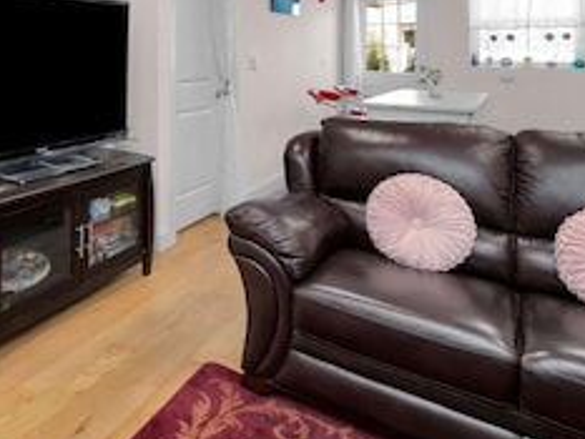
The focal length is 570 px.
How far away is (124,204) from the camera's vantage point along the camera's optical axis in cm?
292

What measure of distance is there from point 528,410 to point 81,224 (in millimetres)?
1774

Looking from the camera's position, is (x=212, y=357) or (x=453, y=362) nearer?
(x=453, y=362)

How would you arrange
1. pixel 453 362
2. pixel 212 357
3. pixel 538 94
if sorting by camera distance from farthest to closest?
pixel 538 94 → pixel 212 357 → pixel 453 362

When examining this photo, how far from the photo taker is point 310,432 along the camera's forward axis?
2.11 meters

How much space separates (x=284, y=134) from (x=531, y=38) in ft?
9.04

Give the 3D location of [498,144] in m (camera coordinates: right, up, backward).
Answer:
(0.71, 0.32, -2.47)

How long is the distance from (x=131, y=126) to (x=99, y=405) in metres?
1.83

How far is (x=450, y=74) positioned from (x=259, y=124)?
2.70 metres

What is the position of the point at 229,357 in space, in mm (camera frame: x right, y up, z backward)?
(-309, -555, -2509)

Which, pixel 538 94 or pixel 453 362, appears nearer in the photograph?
pixel 453 362

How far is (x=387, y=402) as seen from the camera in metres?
2.05

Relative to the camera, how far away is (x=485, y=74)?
6686 millimetres

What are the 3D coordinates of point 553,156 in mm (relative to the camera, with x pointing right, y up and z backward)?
(845, 259, -2379)

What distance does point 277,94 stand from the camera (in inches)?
208

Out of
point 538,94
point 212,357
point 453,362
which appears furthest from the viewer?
point 538,94

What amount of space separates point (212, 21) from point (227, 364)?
106 inches

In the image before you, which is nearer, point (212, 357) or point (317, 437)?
point (317, 437)

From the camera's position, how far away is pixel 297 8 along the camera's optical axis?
544 centimetres

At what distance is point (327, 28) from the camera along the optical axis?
253 inches

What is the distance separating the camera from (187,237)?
398 cm

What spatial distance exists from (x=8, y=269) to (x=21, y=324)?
236mm

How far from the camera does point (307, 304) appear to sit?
207 cm
